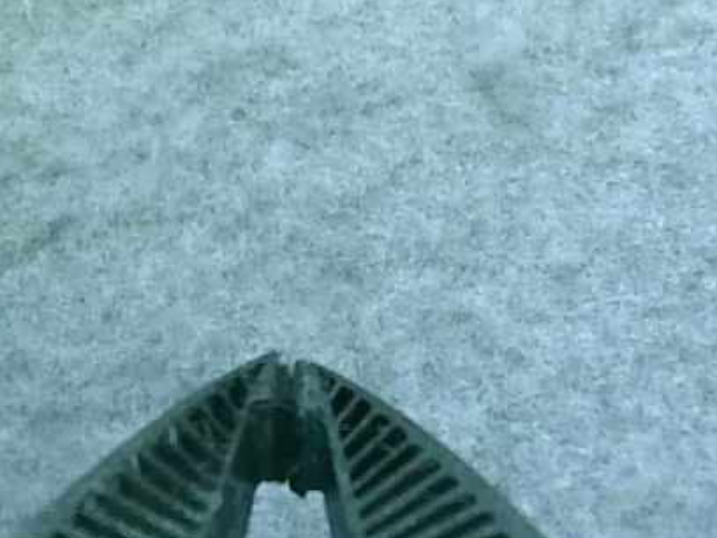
Checking: how far is pixel (46,337) from my camera right now in cm? No need to be exact.
Answer: 17
Check which of pixel (441,383) and pixel (661,94) is farther from the camera.
Answer: pixel (661,94)
Estimate the camera's range to pixel (527,212). Use cm. No need to be exact.
Answer: 19
Can you tell if pixel (416,318) is closer to the camera than pixel (259,445)? Answer yes or no.
Answer: No
